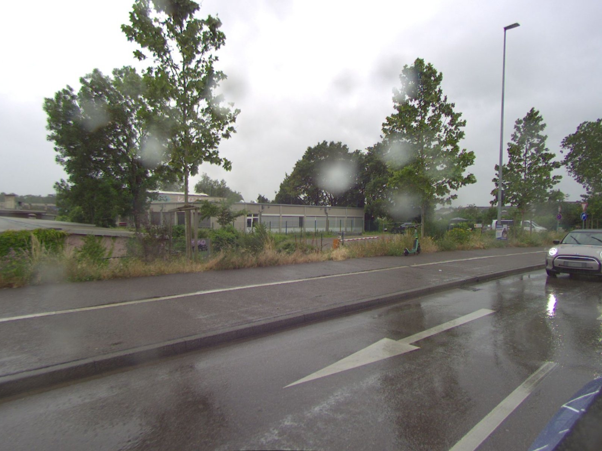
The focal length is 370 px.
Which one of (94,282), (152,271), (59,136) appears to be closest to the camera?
(94,282)

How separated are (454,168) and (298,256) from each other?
8773 millimetres

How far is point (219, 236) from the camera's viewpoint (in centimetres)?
2378

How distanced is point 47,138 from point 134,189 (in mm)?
7608

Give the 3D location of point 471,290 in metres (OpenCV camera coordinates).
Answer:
(3.87, 1.43, 8.84)

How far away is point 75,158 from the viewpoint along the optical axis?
27.9 metres

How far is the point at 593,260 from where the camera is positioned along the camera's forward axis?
11.0m

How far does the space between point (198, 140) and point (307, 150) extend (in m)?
66.8

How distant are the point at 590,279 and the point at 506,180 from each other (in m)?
17.7

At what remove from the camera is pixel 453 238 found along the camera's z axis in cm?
1874

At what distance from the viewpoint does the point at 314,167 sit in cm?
7145

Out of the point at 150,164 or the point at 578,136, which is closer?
the point at 150,164

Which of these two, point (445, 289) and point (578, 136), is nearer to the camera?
point (445, 289)

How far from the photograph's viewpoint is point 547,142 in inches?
991

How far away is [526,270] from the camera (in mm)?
12914

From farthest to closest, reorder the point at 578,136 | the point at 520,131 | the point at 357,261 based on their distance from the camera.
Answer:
the point at 578,136, the point at 520,131, the point at 357,261

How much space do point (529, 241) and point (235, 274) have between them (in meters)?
21.3

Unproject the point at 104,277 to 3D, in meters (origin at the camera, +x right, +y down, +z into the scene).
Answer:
(-4.09, 1.05, 7.53)

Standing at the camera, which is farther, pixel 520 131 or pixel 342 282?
pixel 520 131

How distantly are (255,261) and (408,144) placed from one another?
11.4m

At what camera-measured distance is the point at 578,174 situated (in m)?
49.6

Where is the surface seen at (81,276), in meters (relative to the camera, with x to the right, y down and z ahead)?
(-4.47, 1.00, 7.33)

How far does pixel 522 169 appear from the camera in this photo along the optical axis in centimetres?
2730
